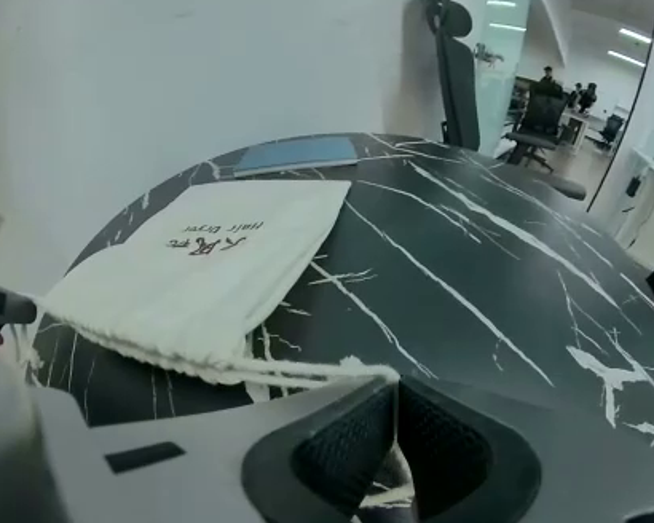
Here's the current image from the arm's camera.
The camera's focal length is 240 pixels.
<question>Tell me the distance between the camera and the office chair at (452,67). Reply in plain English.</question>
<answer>Maybe 49.5 cm.</answer>
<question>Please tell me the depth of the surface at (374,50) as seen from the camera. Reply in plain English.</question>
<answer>Roughly 58.5 cm.</answer>
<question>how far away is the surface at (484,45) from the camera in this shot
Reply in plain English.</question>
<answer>It's roughly 68.6 cm from the lens.</answer>
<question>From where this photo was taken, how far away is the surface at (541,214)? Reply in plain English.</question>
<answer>Depth: 24.4 cm.</answer>
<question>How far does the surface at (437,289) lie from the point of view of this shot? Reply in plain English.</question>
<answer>I'd estimate 18.4 cm.</answer>
